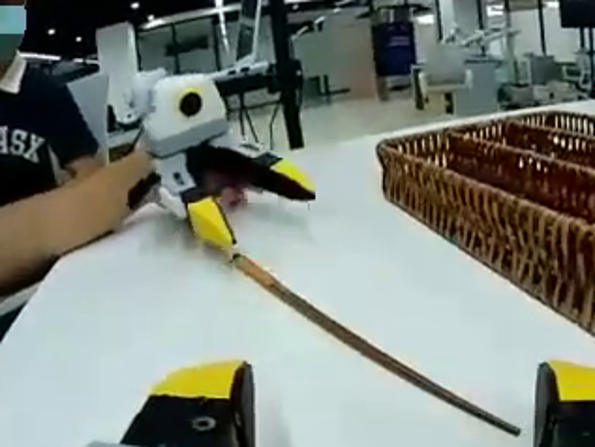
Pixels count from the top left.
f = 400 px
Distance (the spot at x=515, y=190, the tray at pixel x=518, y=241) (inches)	5
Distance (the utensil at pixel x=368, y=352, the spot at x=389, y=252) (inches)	4
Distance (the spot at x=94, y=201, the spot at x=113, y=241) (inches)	2
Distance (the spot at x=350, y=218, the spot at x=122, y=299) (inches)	8
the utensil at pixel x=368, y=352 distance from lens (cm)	18
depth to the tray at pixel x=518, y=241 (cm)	19
